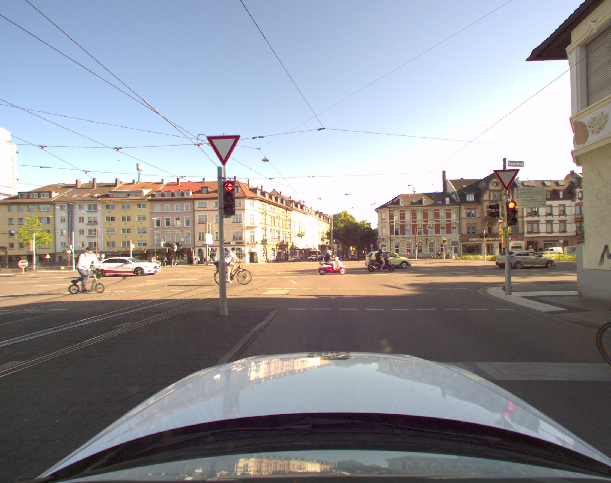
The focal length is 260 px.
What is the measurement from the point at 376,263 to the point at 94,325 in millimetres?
16188

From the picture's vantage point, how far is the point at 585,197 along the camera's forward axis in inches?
273

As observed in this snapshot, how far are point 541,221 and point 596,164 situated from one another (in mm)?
63672

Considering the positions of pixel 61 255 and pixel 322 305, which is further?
pixel 61 255

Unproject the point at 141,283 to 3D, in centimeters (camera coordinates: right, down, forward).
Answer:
(-882, 224, 1506)

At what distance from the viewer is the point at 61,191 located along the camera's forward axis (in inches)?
2653

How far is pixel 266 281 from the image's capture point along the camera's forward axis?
13.5m

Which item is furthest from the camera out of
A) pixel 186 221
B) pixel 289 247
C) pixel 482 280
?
pixel 289 247

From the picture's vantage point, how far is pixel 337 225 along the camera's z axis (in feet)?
223

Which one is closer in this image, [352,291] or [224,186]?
[224,186]

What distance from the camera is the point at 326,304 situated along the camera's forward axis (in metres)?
7.57

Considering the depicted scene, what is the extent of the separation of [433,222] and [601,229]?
5287 centimetres

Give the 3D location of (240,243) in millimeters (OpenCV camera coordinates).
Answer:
(-14078, 548, 59382)

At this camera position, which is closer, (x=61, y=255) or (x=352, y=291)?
(x=352, y=291)

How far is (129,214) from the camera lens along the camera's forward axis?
61991mm

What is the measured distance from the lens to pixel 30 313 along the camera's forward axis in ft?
24.1

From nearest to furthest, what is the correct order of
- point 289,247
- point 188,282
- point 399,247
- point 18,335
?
point 18,335, point 188,282, point 399,247, point 289,247

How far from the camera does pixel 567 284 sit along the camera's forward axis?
30.9ft

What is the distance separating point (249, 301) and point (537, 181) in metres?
74.2

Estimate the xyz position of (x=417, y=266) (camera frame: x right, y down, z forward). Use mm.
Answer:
(10093, 2224, 22922)

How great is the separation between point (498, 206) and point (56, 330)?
12152mm

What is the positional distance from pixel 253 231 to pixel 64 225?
42.0 m

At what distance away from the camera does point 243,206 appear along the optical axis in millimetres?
59642
